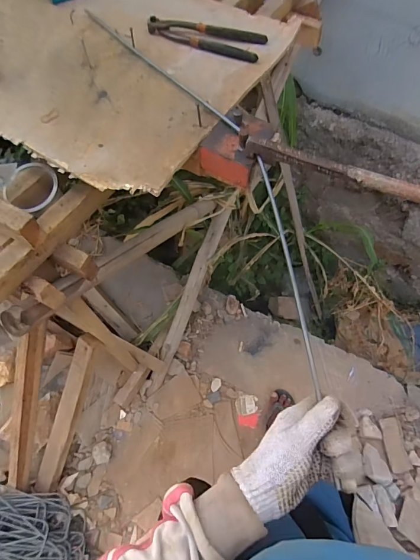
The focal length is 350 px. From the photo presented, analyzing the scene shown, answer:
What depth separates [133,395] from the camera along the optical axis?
134.7 centimetres

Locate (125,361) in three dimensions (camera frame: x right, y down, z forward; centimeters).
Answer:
(-31.4, 30.3, 130.7)

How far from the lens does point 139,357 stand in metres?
1.33

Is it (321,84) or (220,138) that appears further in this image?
(321,84)

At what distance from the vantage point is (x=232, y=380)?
54.65 inches

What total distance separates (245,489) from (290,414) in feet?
0.30

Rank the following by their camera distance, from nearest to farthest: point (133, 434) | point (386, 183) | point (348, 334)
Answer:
point (386, 183)
point (133, 434)
point (348, 334)

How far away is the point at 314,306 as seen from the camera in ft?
6.16

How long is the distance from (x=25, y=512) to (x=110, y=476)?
27.6 centimetres

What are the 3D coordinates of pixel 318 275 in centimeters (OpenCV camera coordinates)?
(54.5, -2.2, 176.2)

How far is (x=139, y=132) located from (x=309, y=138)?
105.5 centimetres

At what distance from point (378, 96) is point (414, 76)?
0.13 m

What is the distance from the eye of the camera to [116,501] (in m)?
1.23

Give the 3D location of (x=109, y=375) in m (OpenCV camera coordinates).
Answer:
(-0.386, 0.368, 1.350)

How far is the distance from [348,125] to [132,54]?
100.0 cm

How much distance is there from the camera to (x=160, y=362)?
52.08 inches

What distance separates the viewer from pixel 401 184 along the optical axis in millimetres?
463

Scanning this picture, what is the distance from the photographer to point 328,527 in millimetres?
452

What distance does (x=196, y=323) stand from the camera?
1.48m

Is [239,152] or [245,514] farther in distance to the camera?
[239,152]

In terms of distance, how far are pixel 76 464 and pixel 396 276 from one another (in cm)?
167.9

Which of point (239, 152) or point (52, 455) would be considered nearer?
point (239, 152)

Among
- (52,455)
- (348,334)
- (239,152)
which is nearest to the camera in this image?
(239,152)
